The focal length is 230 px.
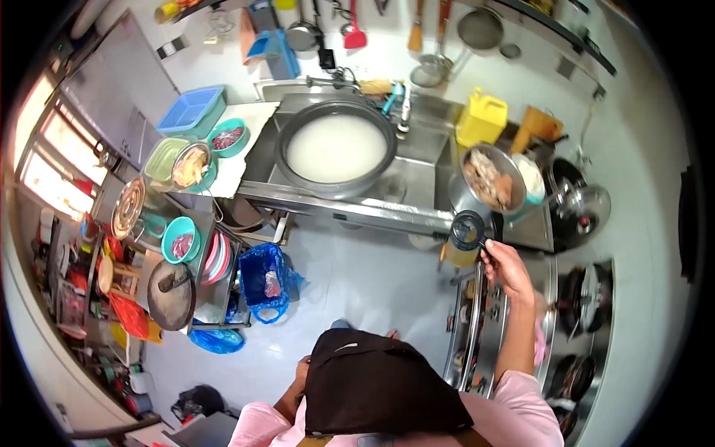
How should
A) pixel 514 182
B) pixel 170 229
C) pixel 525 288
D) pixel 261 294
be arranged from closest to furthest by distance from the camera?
pixel 525 288, pixel 514 182, pixel 170 229, pixel 261 294

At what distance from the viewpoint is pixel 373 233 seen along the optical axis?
161.2cm

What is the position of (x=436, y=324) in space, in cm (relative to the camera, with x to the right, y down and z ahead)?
(61.7, 69.1, 141.6)

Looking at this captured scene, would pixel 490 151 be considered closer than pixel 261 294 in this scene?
Yes

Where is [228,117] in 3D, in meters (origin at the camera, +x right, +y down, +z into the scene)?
(-0.773, -0.700, 1.217)

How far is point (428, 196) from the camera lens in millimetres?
1207

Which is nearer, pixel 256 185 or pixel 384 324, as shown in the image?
pixel 256 185

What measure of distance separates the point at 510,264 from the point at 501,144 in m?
1.19

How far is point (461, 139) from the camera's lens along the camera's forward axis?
942mm

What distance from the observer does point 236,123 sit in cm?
98.4

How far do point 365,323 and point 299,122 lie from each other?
1.28 meters

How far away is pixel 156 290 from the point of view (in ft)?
2.72

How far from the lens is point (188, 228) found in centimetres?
95.3

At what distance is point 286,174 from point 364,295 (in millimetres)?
1107

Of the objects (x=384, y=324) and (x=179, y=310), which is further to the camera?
(x=384, y=324)

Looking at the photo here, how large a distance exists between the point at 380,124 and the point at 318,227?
3.093 feet

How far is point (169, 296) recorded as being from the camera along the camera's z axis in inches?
31.69

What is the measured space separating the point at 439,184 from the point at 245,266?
1.19m

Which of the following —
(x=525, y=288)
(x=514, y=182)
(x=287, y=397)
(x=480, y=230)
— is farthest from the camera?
(x=514, y=182)

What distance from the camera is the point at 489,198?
74.6 centimetres

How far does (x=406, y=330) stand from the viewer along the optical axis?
4.653 feet

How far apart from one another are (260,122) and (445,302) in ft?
5.47

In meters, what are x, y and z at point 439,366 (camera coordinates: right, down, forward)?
(0.578, 0.893, 1.165)
